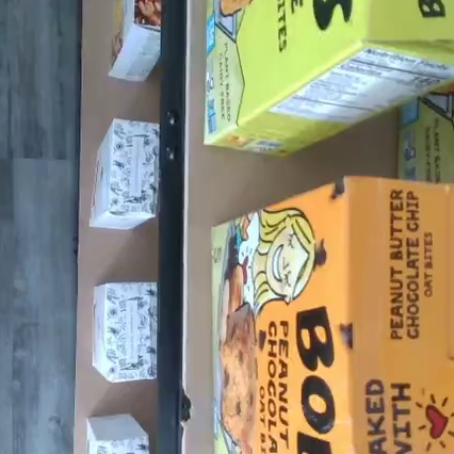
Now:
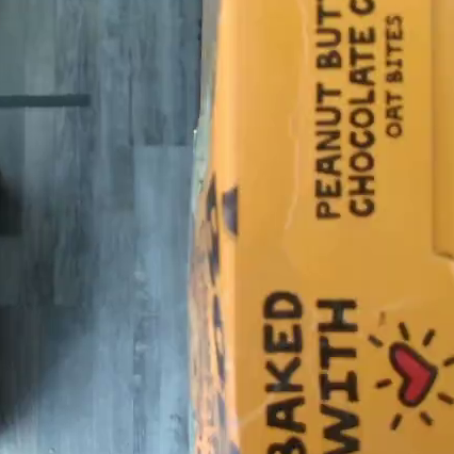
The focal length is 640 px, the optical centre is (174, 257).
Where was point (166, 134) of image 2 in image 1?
[46, 148]
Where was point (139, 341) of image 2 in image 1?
[18, 348]
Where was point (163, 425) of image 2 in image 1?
[42, 428]
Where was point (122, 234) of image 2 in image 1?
[0, 244]
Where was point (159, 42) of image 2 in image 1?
[37, 58]
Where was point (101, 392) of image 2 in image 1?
out of view
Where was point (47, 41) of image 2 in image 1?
out of view
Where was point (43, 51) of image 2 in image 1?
out of view
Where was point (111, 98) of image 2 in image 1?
out of view
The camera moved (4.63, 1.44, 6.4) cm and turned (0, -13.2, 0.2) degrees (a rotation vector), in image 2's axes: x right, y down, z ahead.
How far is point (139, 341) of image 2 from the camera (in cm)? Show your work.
Match in image 1: (18, 348)
Lens distortion: small
Corrected for the turn = (18, 348) rotated by (0, 13.2, -0.2) degrees = (169, 346)
Parallax in x = 169 − 139 = 30 px
Pixels from centre = 169 − 174 = -5 px
Depth = (focal length × move right − pixels from centre × move ahead) ÷ parallax = (640 × 4.63 − (-5) × 6.4) ÷ 30 = (2963.2 − (-32)) ÷ 30 = 2995.2 ÷ 30 = 99.8 cm
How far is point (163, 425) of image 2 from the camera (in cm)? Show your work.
Match in image 1: (42, 428)
Lens distortion: small
Corrected for the turn = (42, 428) rotated by (0, 13.2, -0.2) degrees = (192, 425)
Parallax in x = 192 − 163 = 29 px
Pixels from centre = 192 − 174 = 18 px
Depth = (focal length × move right − pixels from centre × move ahead) ÷ parallax = (640 × 4.63 − 18 × 6.4) ÷ 29 = (2963.2 − 115.2) ÷ 29 = 2848 ÷ 29 = 98.2 cm
